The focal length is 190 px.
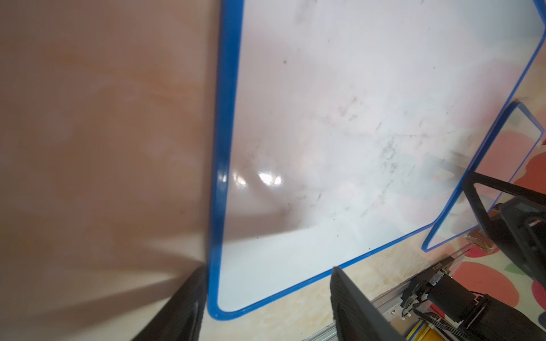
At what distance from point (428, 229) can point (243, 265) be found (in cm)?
25.9

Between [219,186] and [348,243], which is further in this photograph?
[348,243]

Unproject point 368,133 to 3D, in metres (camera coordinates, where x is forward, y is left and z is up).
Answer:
(0.102, -0.053, 0.017)

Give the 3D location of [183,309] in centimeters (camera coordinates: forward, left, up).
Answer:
(7.0, 3.2, -4.9)

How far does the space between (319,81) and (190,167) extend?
2.26 inches

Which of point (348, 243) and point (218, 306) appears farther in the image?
point (348, 243)

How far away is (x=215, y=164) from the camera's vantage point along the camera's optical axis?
0.230ft

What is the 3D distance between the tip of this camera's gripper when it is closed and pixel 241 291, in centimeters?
2.8

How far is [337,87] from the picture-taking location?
80mm

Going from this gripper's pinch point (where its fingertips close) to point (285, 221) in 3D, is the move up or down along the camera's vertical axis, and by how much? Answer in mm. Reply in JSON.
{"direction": "up", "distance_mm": 23}

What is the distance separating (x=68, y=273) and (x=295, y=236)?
9.5 centimetres

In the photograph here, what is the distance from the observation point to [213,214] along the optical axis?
0.079 metres

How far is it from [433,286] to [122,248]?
0.518m

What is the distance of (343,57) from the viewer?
75mm

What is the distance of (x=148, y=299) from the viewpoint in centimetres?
8.1

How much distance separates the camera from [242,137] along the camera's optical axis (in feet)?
0.231

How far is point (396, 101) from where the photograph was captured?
10.2 centimetres

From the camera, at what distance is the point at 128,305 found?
0.078 m

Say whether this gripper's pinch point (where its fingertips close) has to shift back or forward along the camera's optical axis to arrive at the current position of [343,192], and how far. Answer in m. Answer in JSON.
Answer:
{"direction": "forward", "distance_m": 0.020}

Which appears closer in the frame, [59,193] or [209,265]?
[59,193]

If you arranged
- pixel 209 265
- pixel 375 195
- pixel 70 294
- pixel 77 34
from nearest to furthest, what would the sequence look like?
pixel 77 34 < pixel 70 294 < pixel 209 265 < pixel 375 195

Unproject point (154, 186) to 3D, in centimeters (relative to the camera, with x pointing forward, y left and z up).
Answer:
(6.3, 3.8, -0.6)

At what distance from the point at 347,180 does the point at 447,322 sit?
0.477 m

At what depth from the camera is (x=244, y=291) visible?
112mm

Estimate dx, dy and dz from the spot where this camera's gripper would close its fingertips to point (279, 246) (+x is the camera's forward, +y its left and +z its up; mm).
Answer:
(14, -5, 8)

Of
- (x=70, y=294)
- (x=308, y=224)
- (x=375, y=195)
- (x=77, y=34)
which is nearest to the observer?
(x=77, y=34)

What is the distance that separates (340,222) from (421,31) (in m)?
0.105
